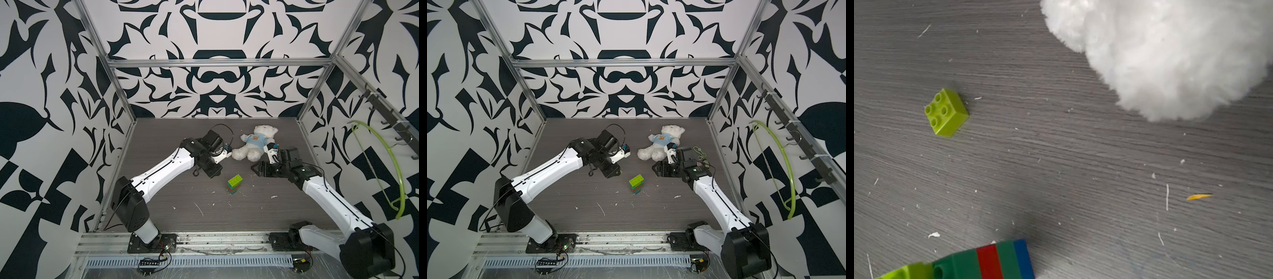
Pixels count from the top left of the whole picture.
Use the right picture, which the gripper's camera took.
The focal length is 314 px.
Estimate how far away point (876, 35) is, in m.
0.427
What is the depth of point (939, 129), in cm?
31.3
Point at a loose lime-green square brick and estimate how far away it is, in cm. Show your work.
Location: (945, 111)
Opposite edges: (931, 127), (960, 98)
Size in pixels = √((960 − 931)² + (127 − 98)²) = 41 px
Physical size ≈ 4.1 cm
Depth = focal length × physical size ÷ size in pixels = 314 × 4.1 ÷ 41 = 31.4 cm
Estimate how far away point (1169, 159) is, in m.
0.220
